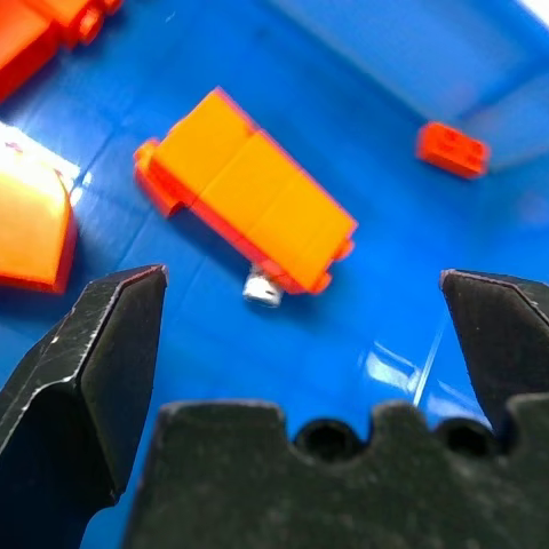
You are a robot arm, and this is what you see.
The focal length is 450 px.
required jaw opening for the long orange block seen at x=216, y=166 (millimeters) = 34
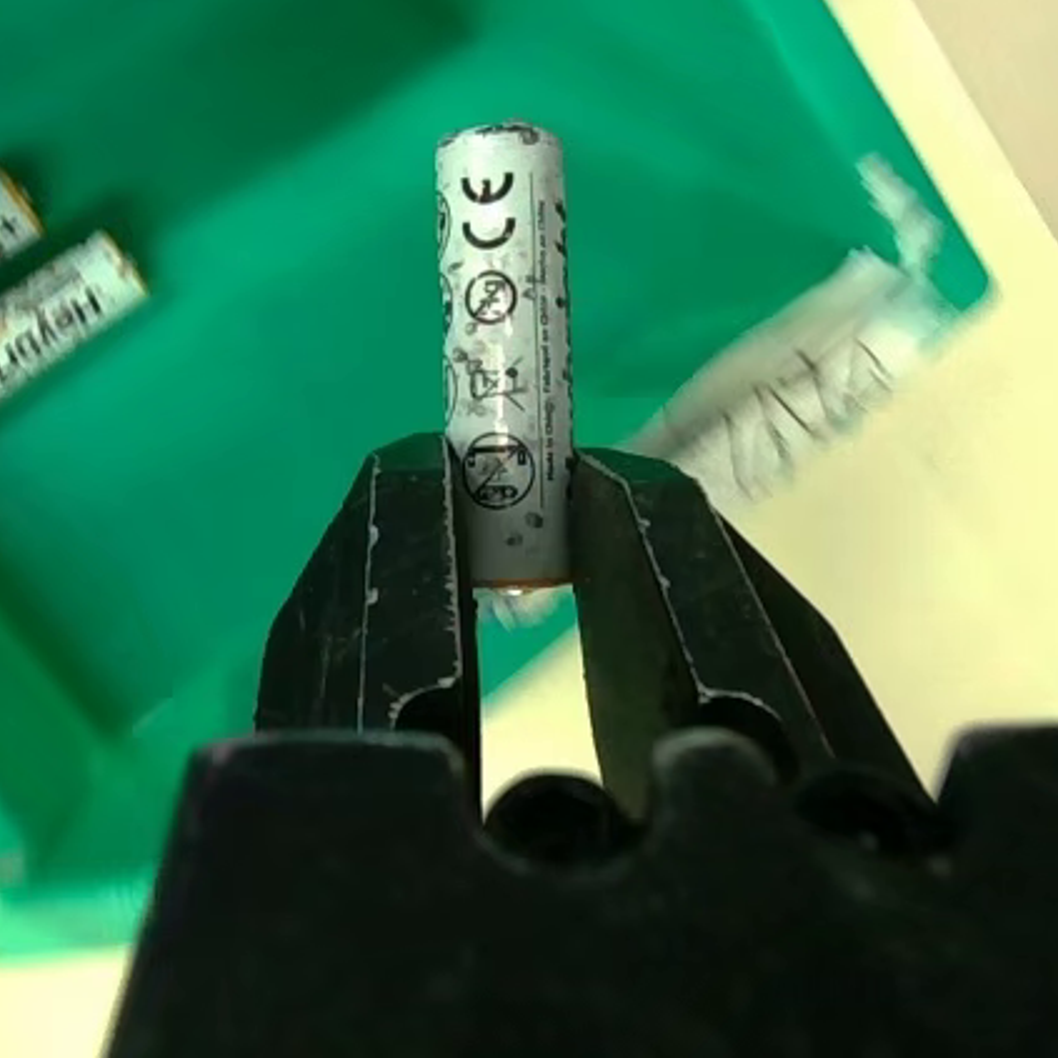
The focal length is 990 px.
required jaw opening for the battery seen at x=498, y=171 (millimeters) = 13
